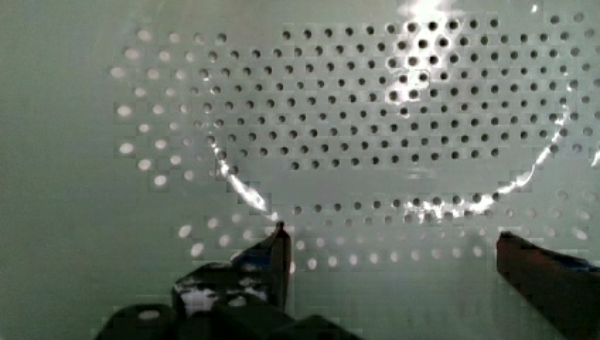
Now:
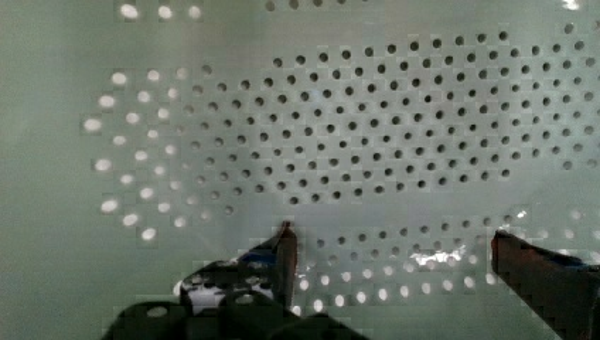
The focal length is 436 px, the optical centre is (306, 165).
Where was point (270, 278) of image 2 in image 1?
on the gripper
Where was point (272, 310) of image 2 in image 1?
on the gripper
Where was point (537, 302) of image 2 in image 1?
on the gripper
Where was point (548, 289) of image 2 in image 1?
on the gripper
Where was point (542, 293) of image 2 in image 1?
on the gripper
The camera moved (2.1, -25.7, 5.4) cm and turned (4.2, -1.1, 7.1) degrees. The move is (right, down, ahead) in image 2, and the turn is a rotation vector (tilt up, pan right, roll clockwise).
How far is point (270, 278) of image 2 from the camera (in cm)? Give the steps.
Match in image 1: it moves with the camera, so can't triangulate
Estimated depth: about 11.6 cm
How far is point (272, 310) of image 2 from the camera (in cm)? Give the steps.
Match in image 1: it moves with the camera, so can't triangulate
Estimated depth: about 10.0 cm
